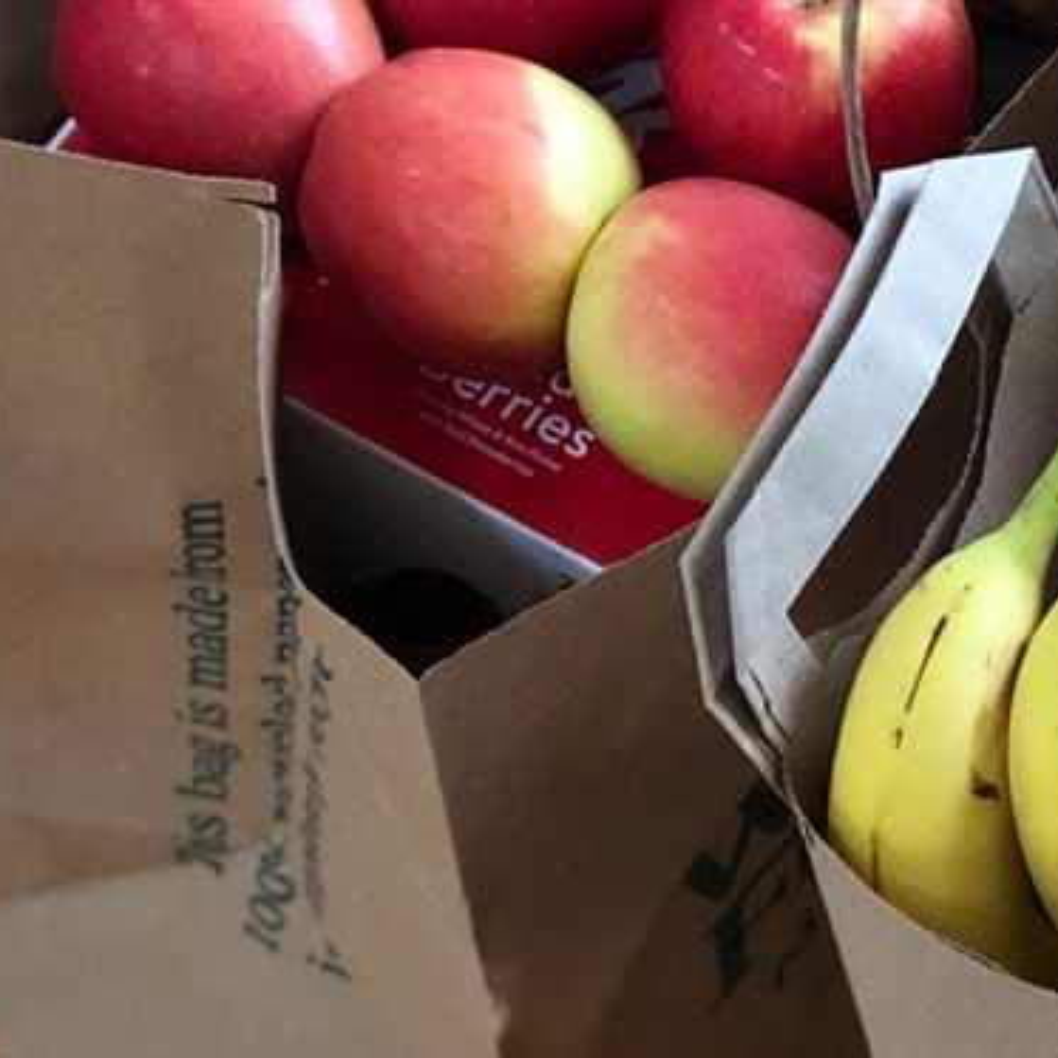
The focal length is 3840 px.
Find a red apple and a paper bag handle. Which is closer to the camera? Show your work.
Red apple: pixel (463, 205), depth ~ 89.7 cm
Paper bag handle: pixel (860, 412), depth ~ 78.8 cm
Comparison: 78.8 < 89.7
Closer: paper bag handle
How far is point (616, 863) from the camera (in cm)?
91.4
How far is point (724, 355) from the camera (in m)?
0.878
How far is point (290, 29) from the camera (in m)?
0.935
